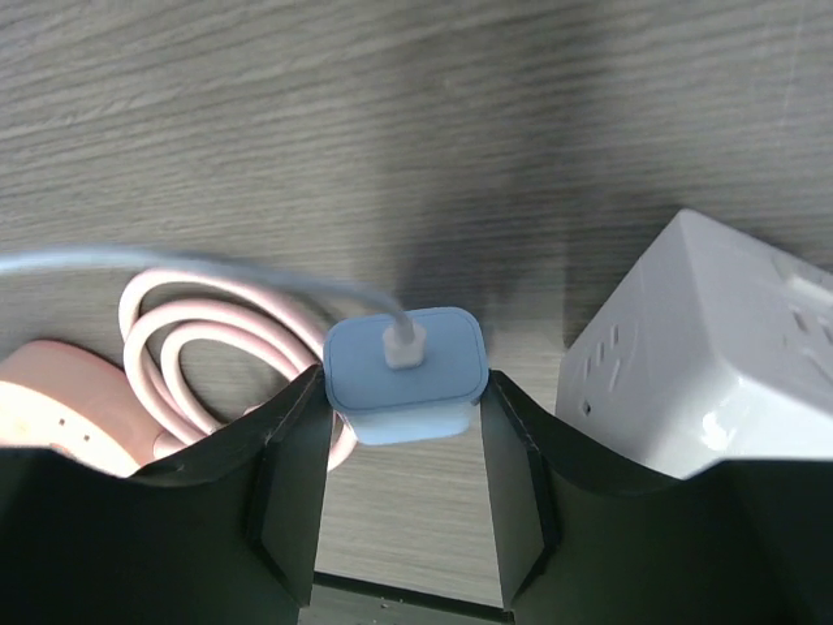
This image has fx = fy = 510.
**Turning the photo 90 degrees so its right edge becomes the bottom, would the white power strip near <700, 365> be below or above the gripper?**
below

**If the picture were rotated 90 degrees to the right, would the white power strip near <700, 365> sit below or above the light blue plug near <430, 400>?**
below

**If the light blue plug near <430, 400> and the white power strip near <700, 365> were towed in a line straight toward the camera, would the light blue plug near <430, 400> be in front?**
no

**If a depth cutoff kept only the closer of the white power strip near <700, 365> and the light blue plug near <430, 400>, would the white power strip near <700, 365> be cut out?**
no

